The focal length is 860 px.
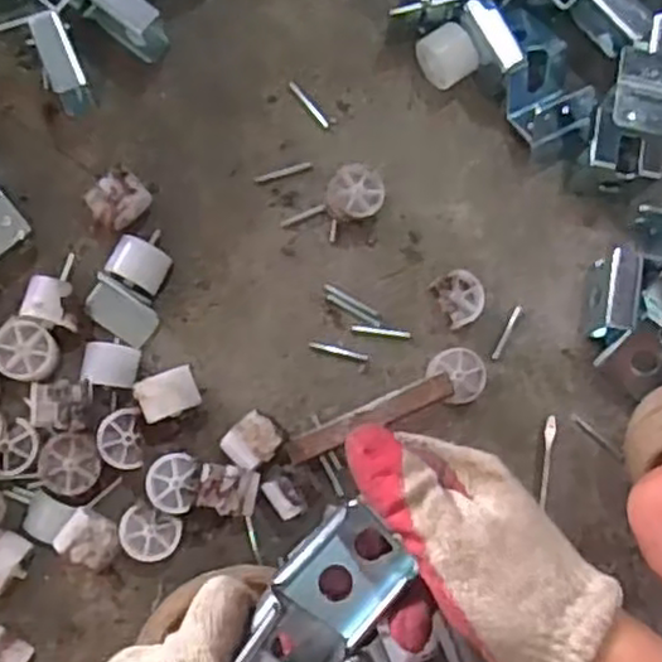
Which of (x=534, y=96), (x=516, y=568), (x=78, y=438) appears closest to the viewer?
(x=516, y=568)

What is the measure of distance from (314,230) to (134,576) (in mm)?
243

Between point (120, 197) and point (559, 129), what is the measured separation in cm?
28.6

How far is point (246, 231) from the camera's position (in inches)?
21.75

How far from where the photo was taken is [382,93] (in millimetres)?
571

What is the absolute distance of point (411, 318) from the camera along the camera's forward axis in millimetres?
554

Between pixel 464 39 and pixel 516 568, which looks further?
pixel 464 39

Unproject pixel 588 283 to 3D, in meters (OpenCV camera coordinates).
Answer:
(0.169, -0.032, 0.562)

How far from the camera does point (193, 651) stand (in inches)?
12.91

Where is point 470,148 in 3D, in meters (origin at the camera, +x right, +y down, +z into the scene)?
(0.093, -0.122, 0.571)

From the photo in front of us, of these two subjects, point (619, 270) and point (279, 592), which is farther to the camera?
point (619, 270)

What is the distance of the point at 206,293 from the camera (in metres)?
0.546

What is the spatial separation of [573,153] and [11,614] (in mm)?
457

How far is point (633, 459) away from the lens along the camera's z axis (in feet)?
1.668

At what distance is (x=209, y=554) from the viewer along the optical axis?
522 millimetres

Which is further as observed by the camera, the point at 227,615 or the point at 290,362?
the point at 290,362

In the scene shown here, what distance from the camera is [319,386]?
54.6 cm

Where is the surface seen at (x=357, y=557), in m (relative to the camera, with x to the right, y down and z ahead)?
(0.012, 0.104, 0.394)

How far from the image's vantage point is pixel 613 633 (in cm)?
32.9

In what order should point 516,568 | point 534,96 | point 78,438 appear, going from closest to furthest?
point 516,568, point 78,438, point 534,96

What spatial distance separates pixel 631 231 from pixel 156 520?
0.356m

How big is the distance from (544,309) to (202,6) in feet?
0.982

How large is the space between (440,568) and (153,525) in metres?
0.224
